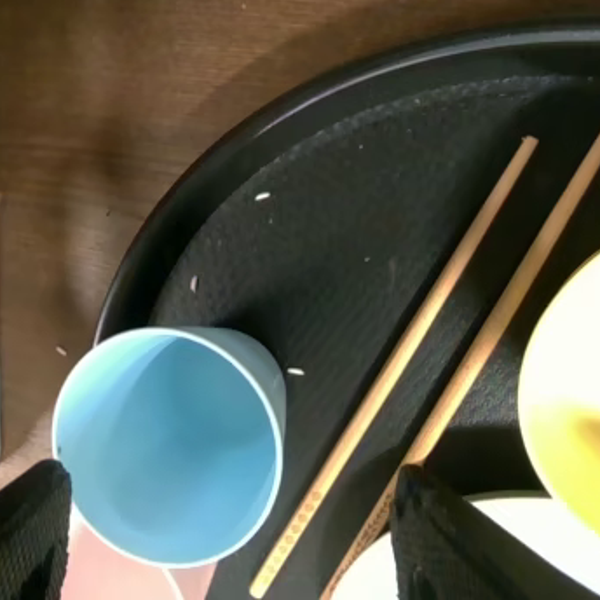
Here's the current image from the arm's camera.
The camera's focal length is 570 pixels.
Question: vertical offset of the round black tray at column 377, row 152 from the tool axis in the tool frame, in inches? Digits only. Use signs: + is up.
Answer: +1.1

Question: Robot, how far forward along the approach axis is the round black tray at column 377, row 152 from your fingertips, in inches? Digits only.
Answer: 5.8

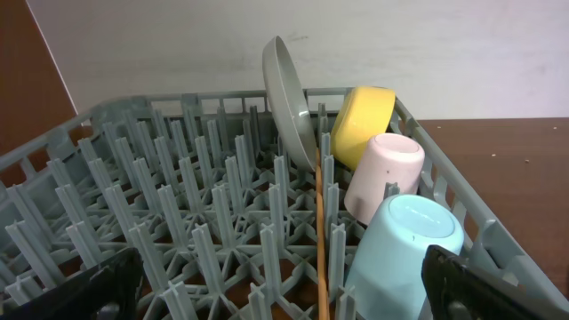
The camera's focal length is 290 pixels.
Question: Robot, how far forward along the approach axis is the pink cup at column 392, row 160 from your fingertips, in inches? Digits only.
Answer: 6.9

